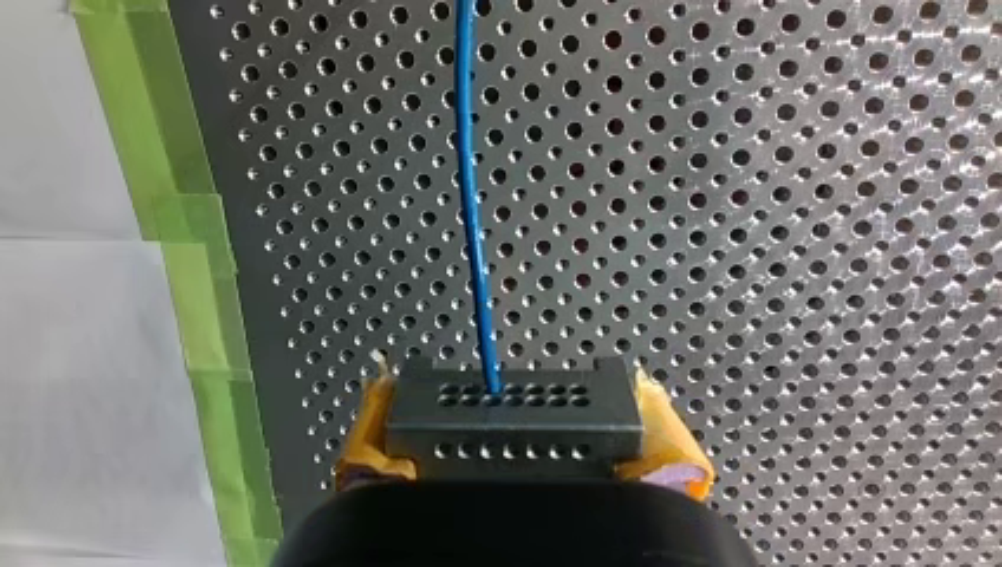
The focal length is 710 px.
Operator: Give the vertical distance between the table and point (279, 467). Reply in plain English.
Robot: Its height is 0 mm.
